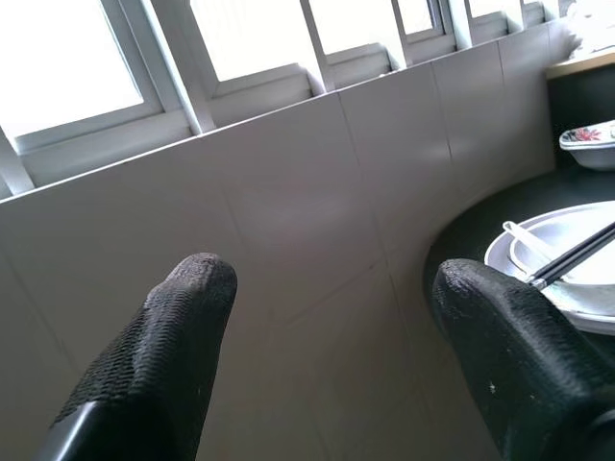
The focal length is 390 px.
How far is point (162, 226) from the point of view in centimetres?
37.6

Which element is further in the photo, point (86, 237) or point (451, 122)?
point (451, 122)

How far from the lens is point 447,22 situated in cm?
74.0

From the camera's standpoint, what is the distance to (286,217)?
45.5cm

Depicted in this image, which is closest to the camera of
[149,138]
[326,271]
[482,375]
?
[482,375]

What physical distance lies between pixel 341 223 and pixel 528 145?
0.518 meters

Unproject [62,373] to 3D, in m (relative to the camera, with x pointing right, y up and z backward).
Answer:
(-0.211, -0.121, -0.337)

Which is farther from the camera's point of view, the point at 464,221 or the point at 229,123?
the point at 464,221

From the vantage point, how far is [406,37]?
68.7cm

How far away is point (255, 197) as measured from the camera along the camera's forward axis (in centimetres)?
43.0

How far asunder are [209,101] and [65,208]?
21.6 centimetres

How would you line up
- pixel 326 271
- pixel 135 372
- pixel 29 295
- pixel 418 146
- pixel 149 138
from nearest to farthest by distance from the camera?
pixel 135 372, pixel 29 295, pixel 149 138, pixel 326 271, pixel 418 146

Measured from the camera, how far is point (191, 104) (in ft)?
1.430

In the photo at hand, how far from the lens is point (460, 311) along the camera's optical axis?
0.088 m

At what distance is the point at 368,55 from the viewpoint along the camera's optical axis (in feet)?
2.046

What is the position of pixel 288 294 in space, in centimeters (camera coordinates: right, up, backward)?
(-2.3, -7.4, -46.7)

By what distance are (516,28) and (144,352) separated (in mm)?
1017

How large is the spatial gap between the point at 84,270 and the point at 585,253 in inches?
16.73

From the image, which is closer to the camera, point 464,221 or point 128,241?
point 128,241

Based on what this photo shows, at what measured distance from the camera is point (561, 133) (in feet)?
2.701

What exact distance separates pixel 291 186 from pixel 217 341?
14.66 inches

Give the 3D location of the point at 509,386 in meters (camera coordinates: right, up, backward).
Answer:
(0.036, -0.028, -0.070)

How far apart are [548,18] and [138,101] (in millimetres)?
964
